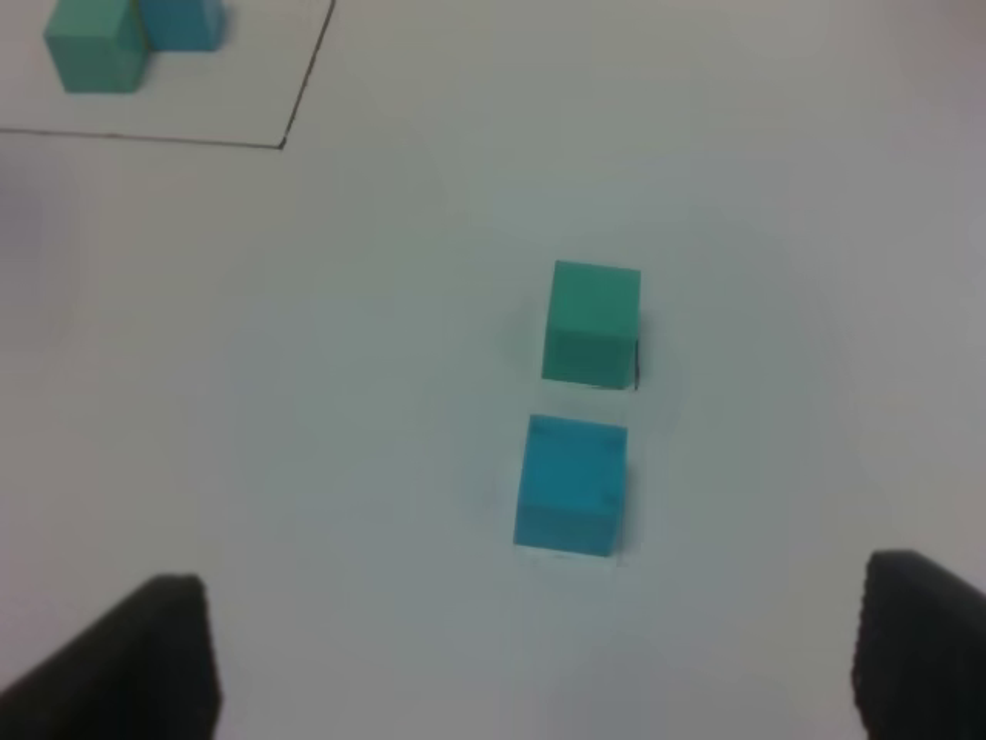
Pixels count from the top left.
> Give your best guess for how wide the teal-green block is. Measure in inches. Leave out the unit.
1.5
